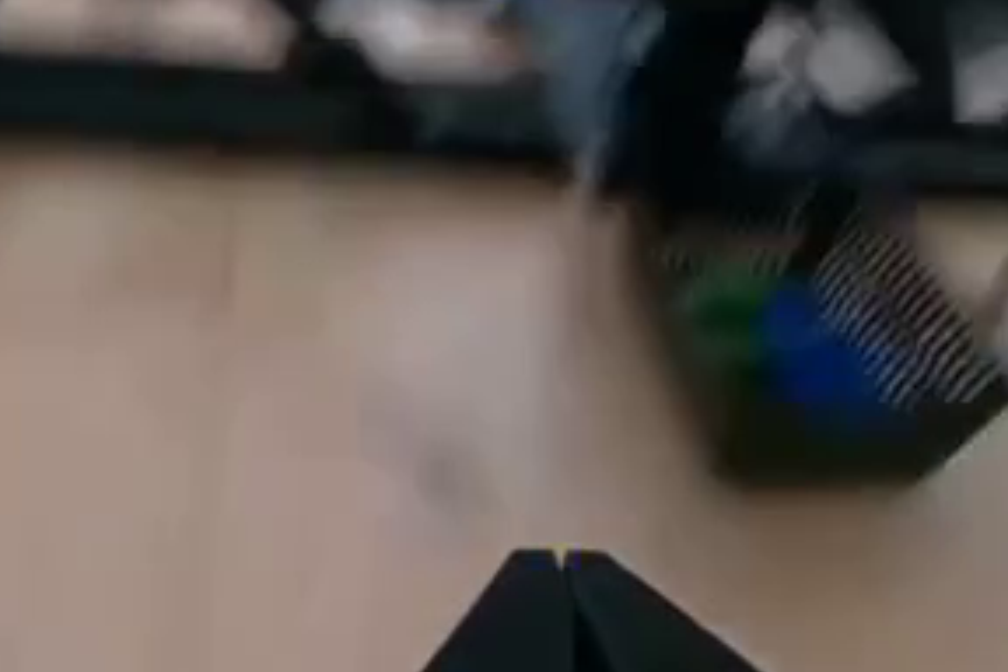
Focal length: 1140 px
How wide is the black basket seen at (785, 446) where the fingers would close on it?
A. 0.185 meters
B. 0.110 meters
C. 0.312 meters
B. 0.110 meters
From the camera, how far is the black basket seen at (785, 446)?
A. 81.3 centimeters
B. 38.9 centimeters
B. 38.9 centimeters
